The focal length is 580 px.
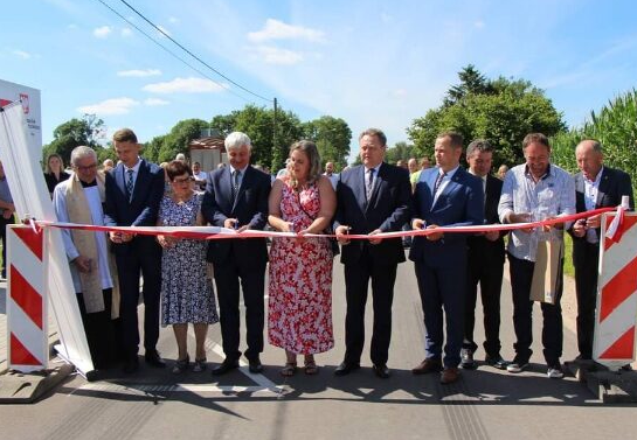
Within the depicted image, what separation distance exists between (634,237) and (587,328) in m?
1.03

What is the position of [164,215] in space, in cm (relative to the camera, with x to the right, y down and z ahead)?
(-144, -4, 536)

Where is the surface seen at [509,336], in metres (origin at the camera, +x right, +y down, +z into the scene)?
(2.16, 1.33, 6.64)

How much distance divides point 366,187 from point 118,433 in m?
2.82

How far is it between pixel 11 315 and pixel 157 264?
1.28 meters

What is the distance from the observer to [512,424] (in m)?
4.14

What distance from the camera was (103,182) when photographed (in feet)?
17.9

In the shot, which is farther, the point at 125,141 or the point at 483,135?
the point at 483,135

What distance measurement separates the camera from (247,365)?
18.2 ft

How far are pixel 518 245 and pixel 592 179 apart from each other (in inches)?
34.4

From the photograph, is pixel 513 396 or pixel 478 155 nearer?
pixel 513 396

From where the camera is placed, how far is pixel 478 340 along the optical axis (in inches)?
256

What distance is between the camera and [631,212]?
4755 millimetres

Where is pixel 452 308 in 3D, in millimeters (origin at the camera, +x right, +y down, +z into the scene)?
(1170, 775, 5079)

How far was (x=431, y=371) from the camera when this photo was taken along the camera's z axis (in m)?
5.32

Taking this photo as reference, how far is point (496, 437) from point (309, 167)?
8.46 ft

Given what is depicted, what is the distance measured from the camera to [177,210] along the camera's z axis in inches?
211

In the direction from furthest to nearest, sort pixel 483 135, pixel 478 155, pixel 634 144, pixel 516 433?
pixel 483 135 > pixel 634 144 > pixel 478 155 > pixel 516 433

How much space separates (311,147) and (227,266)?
4.33 ft

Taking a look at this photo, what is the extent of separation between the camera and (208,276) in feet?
17.9

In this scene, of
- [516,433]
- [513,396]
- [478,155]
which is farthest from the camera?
[478,155]

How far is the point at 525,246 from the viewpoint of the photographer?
5.23 metres

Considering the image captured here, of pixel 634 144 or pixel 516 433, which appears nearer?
pixel 516 433
